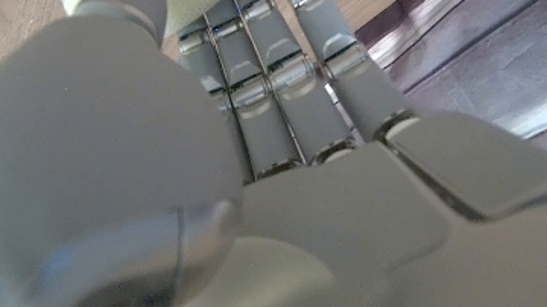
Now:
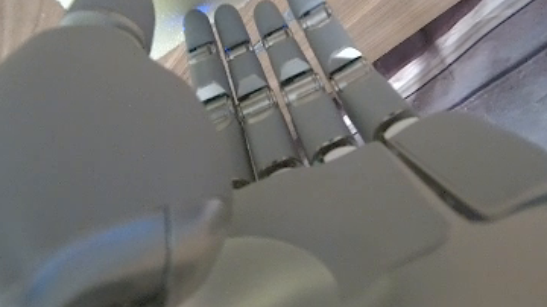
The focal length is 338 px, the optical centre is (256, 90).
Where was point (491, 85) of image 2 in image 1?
[461, 55]
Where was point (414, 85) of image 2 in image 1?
[390, 57]
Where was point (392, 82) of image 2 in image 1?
[373, 56]
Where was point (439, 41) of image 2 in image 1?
[414, 13]
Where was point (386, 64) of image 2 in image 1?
[365, 36]
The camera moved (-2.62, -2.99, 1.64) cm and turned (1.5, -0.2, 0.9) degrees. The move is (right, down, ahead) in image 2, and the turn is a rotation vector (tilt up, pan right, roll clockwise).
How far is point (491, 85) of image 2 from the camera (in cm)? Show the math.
In image 1: (461, 55)
Lens distortion: small
With the camera's turn undone = (461, 55) rotated by (-1.5, 0.2, -0.9) degrees = (462, 61)
Parallax in x = 462 - 491 = -29 px
Pixels from centre = 462 - 256 = 206 px
Depth = (focal length * move right - pixels from centre * move ahead) / parallax = (338 * (-2.62) - 206 * 1.64) / (-29) = (-885.56 - 337.84) / (-29) = -1223.4 / (-29) = 42.2 cm
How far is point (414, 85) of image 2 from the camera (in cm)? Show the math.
In image 1: (390, 57)
Lens distortion: small
With the camera's turn undone = (390, 57) rotated by (-1.5, 0.2, -0.9) degrees = (391, 64)
Parallax in x = 391 - 414 = -23 px
Pixels from centre = 391 - 256 = 135 px
Depth = (focal length * move right - pixels from centre * move ahead) / parallax = (338 * (-2.62) - 135 * 1.64) / (-23) = (-885.56 - 221.4) / (-23) = -1106.96 / (-23) = 48.1 cm
